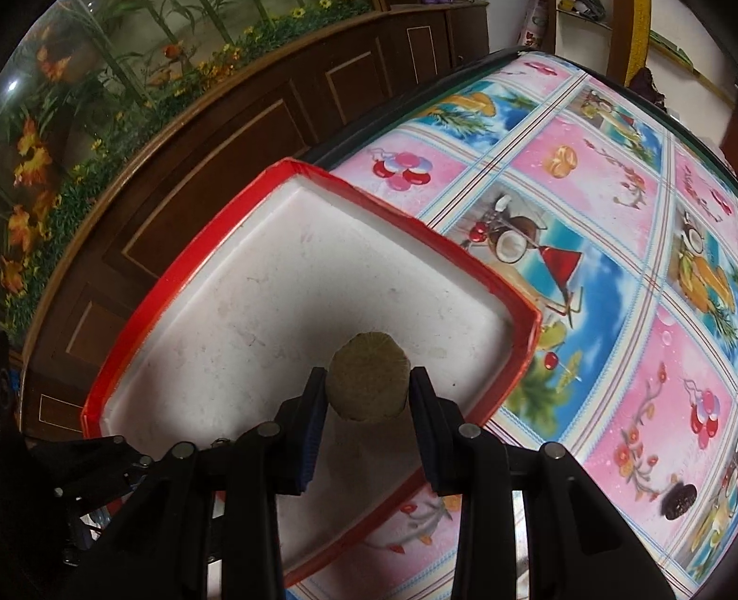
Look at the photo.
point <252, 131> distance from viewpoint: 71.1 centimetres.
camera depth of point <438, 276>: 15.7 centimetres.
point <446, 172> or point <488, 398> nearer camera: Point <488, 398>.
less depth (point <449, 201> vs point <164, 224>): Point <449, 201>.
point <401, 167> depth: 20.2 centimetres.
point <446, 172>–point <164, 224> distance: 80.9 centimetres.
